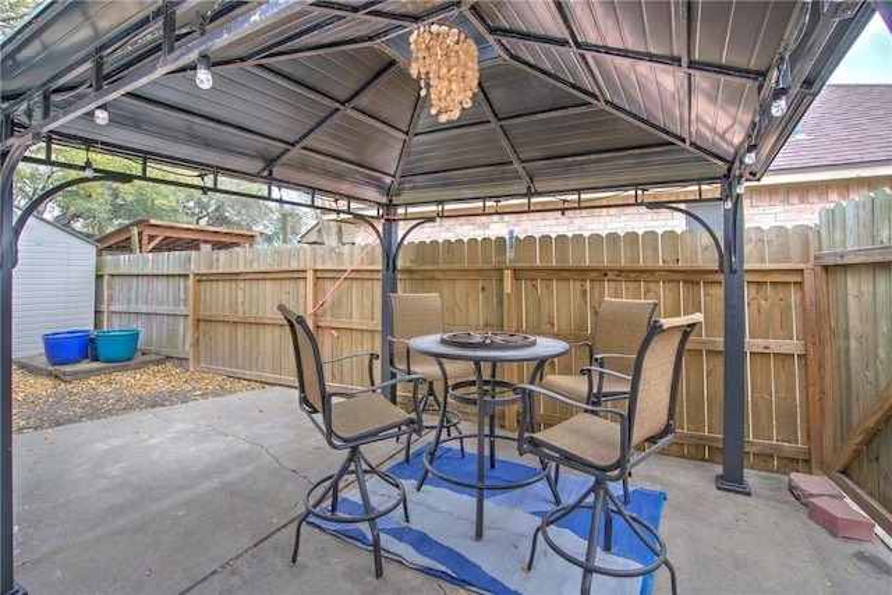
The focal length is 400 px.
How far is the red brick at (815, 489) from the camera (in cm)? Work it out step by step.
Opposite edges: (788, 487), (843, 494)
Physical span: about 34.4 cm
Span in the image = sqrt((843 - 788)^2 + (494 - 487)^2) = 55 px
Depth = focal length * physical span / span in the image = 400 * 34.4 / 55 = 250.2 cm
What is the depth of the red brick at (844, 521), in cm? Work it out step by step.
Opposite edges: (810, 498), (871, 540)
Physical span: about 39.3 cm
Span in the image = sqrt((871 - 810)^2 + (540 - 498)^2) = 74 px
Depth = focal length * physical span / span in the image = 400 * 39.3 / 74 = 212.4 cm
